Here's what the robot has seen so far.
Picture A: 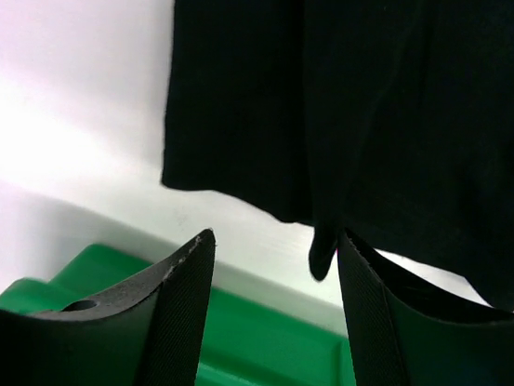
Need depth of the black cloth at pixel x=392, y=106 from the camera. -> 163 mm
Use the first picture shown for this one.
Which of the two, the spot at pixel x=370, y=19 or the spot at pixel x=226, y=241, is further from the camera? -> the spot at pixel x=226, y=241
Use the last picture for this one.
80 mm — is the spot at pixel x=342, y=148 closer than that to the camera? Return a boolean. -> false
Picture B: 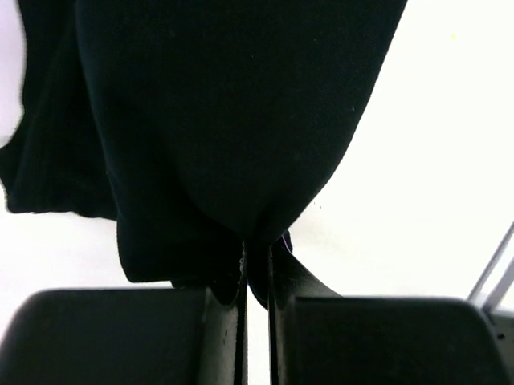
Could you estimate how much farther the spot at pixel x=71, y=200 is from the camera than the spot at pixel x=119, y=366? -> 157 mm
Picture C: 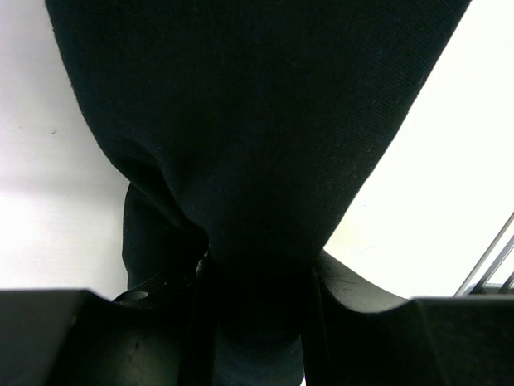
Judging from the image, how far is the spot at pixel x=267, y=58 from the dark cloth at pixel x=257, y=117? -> 13 mm
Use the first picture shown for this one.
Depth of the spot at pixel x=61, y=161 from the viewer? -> 212 mm
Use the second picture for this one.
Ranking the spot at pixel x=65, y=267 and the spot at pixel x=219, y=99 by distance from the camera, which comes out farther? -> the spot at pixel x=65, y=267
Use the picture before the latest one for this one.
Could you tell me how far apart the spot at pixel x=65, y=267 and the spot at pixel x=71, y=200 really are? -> 63 mm
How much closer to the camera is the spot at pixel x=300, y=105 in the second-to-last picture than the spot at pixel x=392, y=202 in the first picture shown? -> 73 mm
